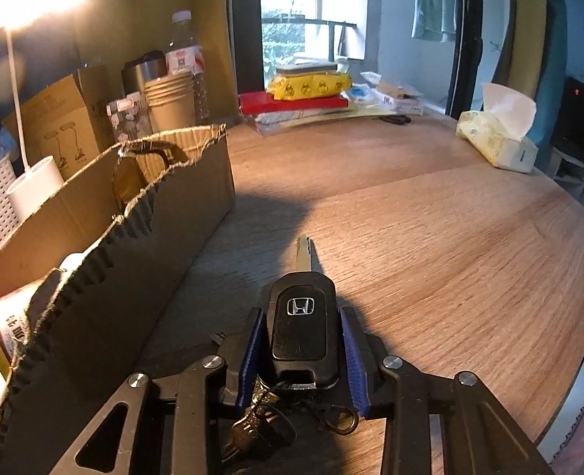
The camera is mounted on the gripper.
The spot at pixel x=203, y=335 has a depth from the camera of 12.8 cm.
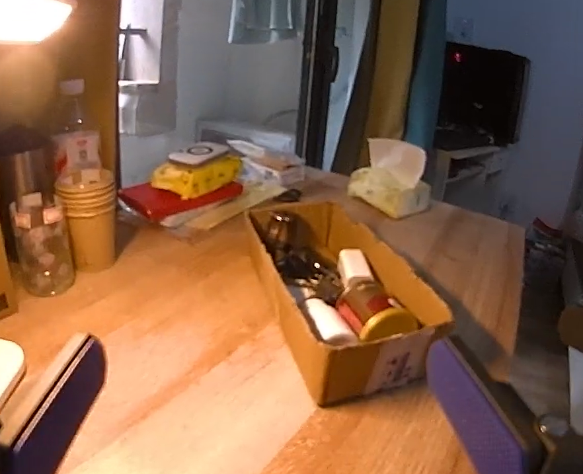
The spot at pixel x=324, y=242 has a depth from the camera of 54.4 cm.
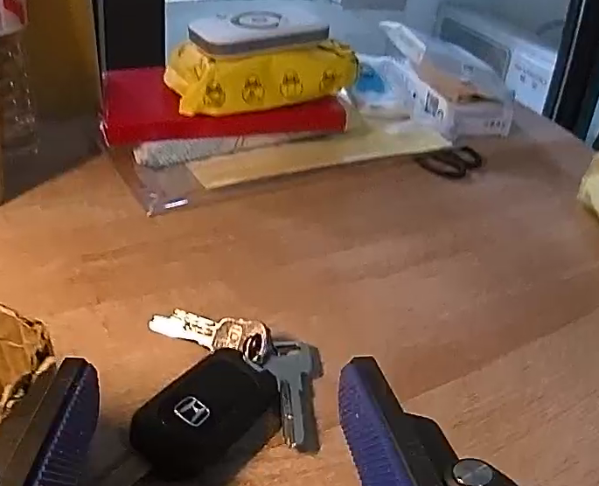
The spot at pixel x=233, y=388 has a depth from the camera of 21.5 cm.
